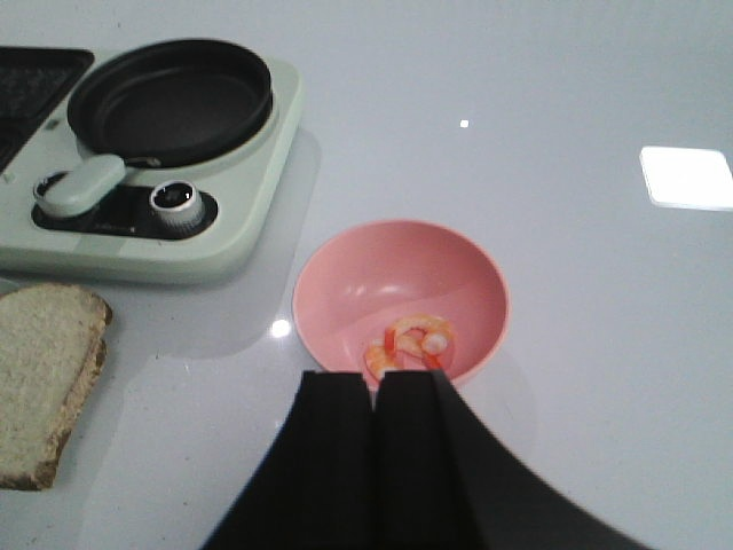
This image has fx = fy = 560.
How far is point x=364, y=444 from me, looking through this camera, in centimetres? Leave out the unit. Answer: 9.2
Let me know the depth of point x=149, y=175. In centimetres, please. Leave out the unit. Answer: 42.7
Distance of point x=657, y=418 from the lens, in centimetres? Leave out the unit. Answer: 35.5
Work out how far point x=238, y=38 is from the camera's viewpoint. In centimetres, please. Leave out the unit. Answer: 66.7
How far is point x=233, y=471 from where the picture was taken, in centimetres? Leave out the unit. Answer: 34.4
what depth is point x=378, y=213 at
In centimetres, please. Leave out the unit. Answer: 47.8
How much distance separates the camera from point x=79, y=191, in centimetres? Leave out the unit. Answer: 35.9
